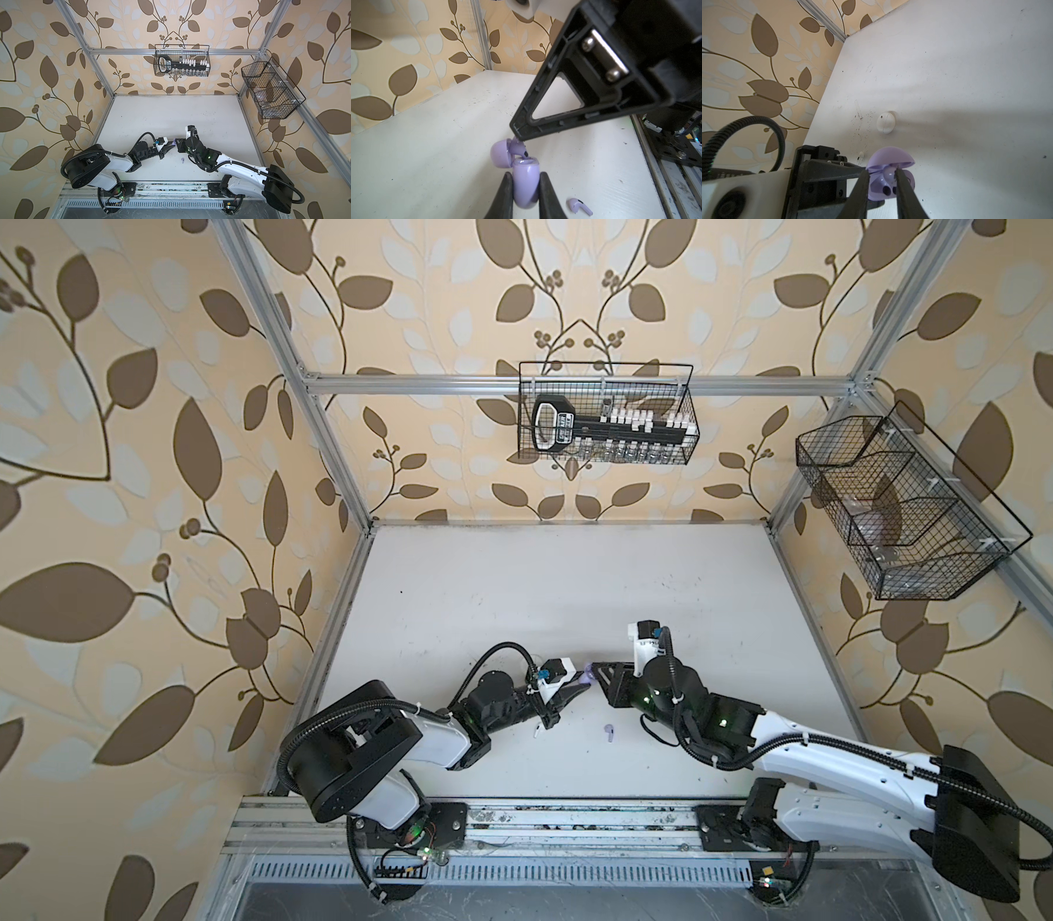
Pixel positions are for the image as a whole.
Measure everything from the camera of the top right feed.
How far is the closed white case located at (885, 122) laterally from where the fingertips are in millimetres?
Right: 13 mm

My fingers vs the small white earbud located at (861, 154): how far apart, left to right in millimetres?
Left: 50 mm

Forward distance along the tool axis, fingertips to the closed white case located at (885, 122) in millimetres?
179 mm

After going 320 mm forward, am I still short of the small white earbud located at (861, 154)?
No

